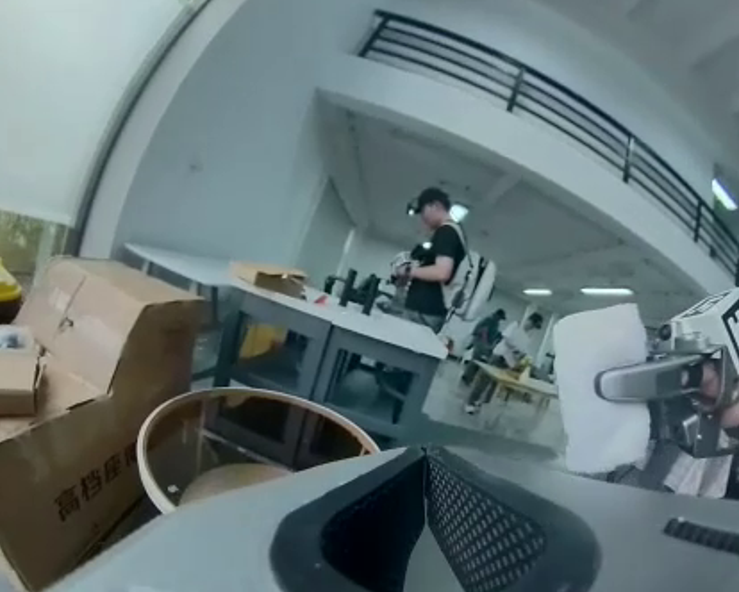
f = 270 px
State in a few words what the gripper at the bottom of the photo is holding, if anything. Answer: Nothing
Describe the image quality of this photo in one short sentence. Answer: The image is slightly soft, with strong wide-angle distortion.
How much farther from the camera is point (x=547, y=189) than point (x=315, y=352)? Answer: About 48.1 inches
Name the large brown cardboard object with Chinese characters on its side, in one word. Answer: Box
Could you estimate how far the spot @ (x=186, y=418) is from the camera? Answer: About 30.8 inches
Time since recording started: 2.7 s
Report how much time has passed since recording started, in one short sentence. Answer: 2.7 s have passed since recording started.
